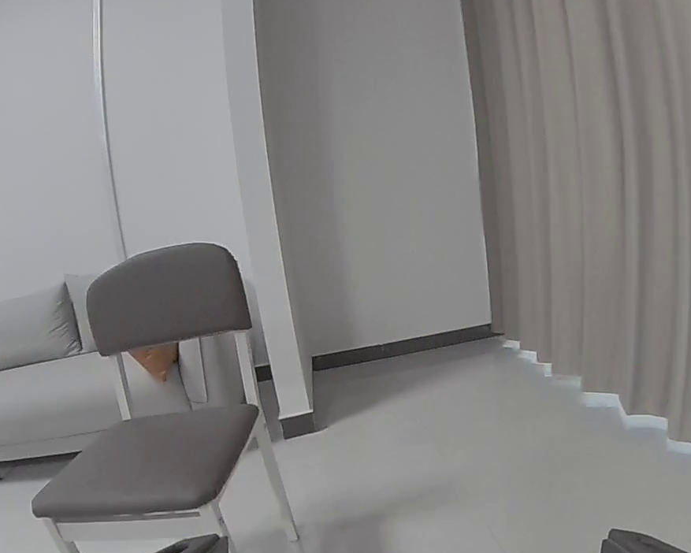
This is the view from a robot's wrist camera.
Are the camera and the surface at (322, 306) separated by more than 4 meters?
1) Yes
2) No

2)

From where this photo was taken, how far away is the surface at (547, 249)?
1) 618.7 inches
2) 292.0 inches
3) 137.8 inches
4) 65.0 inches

4)

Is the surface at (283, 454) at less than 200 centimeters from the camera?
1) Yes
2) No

1)

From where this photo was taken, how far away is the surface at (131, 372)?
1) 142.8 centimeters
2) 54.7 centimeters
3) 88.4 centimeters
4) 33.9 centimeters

1)

